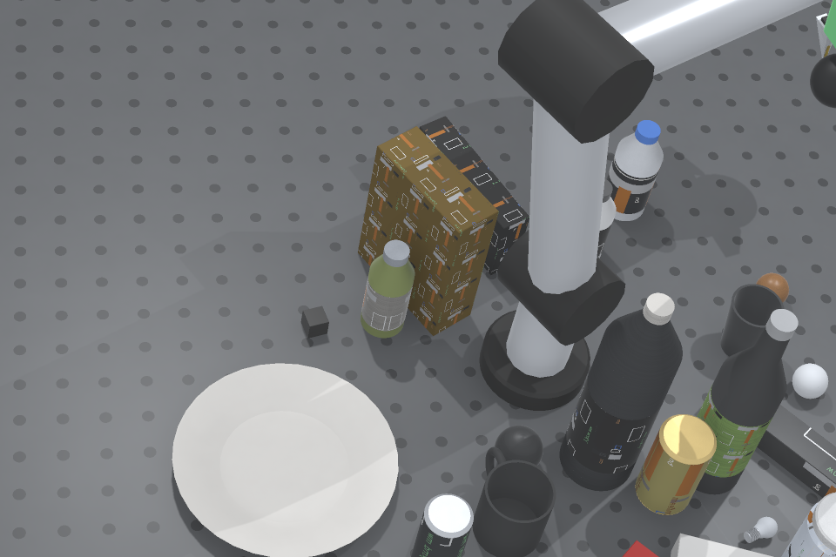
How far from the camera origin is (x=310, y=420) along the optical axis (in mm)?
2103

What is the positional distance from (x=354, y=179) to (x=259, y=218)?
14.2 cm

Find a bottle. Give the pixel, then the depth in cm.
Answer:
(622,396), 195.0 cm

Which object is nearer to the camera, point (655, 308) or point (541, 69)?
point (541, 69)

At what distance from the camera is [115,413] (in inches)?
81.75

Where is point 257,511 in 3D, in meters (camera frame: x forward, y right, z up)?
(2.022, -0.180, -0.260)

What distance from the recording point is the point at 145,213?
7.400 feet

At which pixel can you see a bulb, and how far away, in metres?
(761,530), 2.080 metres

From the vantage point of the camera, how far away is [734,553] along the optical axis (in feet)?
6.661

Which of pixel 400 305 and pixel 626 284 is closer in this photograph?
pixel 400 305

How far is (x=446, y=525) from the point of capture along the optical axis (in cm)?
189.5

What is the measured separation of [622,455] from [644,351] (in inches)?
7.29

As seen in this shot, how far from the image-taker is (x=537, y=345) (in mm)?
2097

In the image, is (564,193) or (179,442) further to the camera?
(179,442)

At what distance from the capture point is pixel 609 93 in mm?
1647

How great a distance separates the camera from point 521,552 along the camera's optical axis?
79.72 inches

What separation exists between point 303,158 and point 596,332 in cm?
44.4

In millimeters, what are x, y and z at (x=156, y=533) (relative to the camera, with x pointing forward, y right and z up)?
(1993, -288, -281)

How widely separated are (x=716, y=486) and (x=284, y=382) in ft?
1.700
